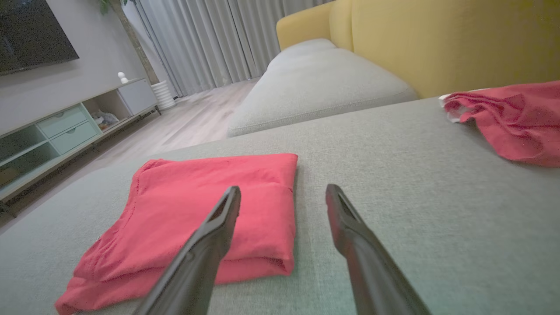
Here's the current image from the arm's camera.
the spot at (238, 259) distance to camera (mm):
171
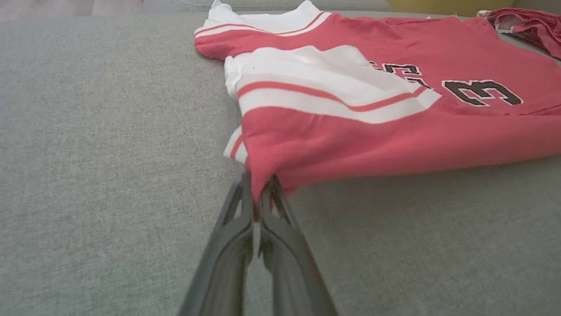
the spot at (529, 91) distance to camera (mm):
290
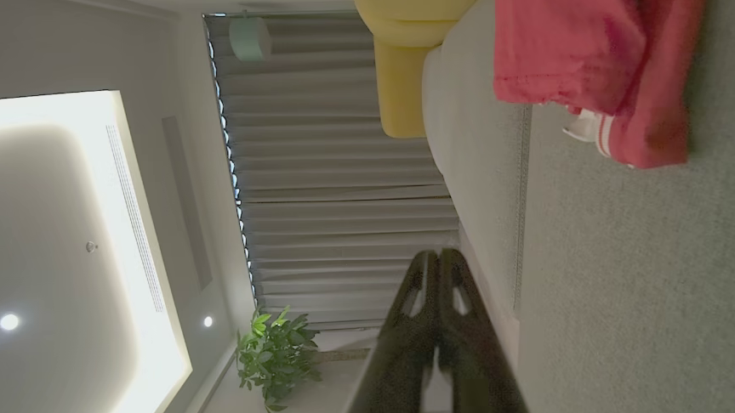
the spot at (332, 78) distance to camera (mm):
3641
